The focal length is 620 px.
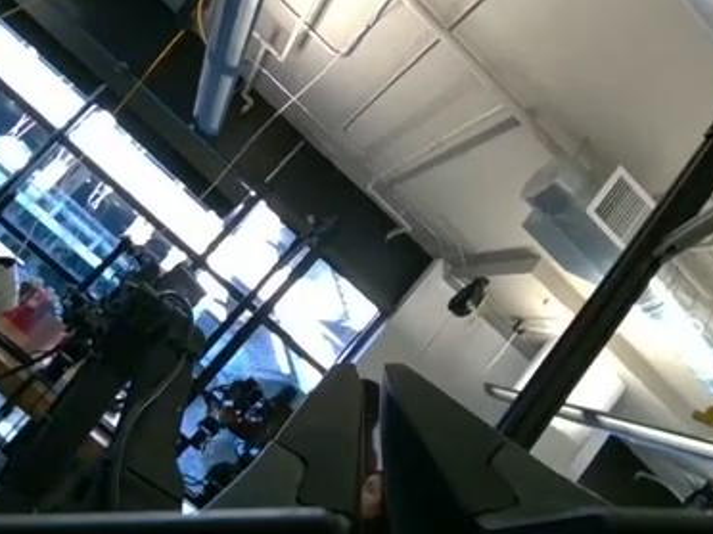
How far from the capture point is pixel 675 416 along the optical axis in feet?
14.244

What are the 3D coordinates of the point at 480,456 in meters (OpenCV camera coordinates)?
(0.015, 0.023, 0.075)

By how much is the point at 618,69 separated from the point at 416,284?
2.880 meters

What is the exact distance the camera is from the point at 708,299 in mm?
3387

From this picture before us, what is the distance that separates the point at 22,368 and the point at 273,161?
358.1cm

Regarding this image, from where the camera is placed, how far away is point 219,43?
3010 millimetres

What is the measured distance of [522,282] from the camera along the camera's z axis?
4814 millimetres

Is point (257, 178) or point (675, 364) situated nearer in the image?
point (675, 364)

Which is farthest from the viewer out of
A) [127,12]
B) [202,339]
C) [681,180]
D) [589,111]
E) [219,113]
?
[127,12]

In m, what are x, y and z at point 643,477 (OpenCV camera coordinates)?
(2.466, 1.825, 5.452)

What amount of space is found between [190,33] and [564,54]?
116.39 inches

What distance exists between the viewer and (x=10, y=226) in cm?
408.7

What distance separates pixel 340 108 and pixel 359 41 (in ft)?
2.766

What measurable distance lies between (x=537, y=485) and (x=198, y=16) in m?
5.034

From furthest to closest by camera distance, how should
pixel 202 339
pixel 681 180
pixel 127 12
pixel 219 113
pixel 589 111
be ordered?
1. pixel 127 12
2. pixel 219 113
3. pixel 589 111
4. pixel 681 180
5. pixel 202 339

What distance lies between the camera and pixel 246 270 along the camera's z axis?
15.660ft

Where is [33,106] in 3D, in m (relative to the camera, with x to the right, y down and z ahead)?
(-2.273, -1.133, 4.236)

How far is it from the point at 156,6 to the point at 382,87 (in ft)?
6.337

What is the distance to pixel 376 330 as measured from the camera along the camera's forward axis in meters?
5.243

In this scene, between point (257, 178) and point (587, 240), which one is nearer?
point (587, 240)

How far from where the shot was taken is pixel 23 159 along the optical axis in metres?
4.177

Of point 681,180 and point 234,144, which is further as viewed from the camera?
point 234,144

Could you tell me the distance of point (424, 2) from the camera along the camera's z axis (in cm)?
321.4
